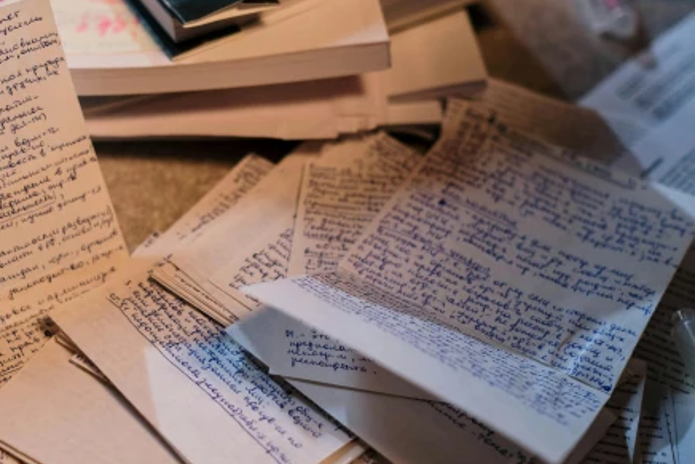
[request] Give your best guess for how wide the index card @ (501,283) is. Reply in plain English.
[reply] The index card @ (501,283) measures 10.6 centimetres across.
